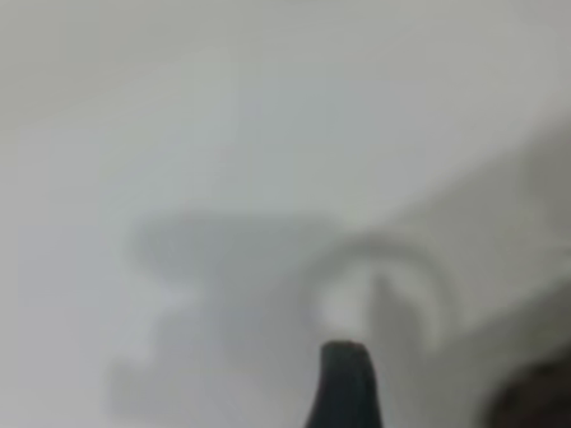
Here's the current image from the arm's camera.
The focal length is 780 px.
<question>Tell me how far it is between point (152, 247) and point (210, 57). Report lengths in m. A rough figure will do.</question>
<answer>0.10 meters</answer>
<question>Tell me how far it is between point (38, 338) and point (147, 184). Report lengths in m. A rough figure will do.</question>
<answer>0.09 meters</answer>
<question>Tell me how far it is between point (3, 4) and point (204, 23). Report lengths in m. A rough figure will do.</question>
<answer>0.10 meters</answer>
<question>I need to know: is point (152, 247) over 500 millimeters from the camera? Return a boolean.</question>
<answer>false</answer>
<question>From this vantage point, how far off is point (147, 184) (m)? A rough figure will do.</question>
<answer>It's 0.37 meters away.</answer>
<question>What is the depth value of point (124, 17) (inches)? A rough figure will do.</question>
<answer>15 inches or so.</answer>
